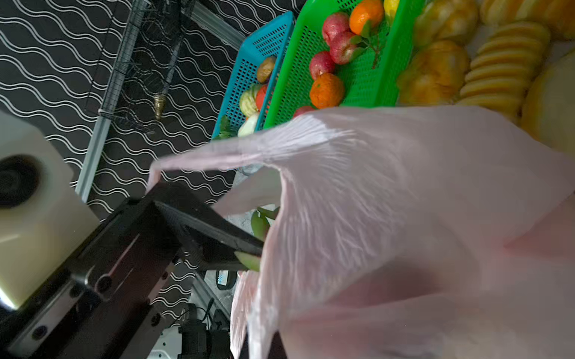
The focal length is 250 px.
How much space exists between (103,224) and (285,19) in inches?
24.20

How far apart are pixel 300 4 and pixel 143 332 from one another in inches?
27.97

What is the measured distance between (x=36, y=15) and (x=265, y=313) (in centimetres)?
82.3

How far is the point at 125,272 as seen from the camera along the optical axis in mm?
132

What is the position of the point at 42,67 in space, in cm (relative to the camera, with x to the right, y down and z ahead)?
(-57.7, -24.7, 54.5)

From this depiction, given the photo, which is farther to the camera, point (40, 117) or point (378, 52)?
point (40, 117)

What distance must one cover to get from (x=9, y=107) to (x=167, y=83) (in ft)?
1.15

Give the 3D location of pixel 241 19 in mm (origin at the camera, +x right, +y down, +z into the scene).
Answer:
(-143, -445, 758)

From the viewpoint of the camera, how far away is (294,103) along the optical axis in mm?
577

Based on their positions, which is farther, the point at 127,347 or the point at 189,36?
the point at 189,36

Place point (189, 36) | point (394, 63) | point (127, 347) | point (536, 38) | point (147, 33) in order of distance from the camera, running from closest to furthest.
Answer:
point (127, 347) < point (536, 38) < point (394, 63) < point (147, 33) < point (189, 36)

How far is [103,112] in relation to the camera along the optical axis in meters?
0.61

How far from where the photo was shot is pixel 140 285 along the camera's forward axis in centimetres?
14.5

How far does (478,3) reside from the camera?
380 millimetres

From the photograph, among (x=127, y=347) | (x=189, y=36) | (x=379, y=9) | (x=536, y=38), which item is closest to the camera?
(x=127, y=347)

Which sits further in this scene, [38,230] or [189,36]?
[189,36]

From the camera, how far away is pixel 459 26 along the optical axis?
36.8 centimetres

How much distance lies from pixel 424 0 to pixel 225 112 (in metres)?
0.54

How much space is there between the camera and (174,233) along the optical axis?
0.528 ft

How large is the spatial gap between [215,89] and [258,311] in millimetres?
829

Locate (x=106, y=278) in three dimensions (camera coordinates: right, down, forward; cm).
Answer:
(-9.5, 4.9, 12.1)

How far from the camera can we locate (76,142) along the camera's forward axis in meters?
0.59

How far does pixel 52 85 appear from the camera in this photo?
0.56m
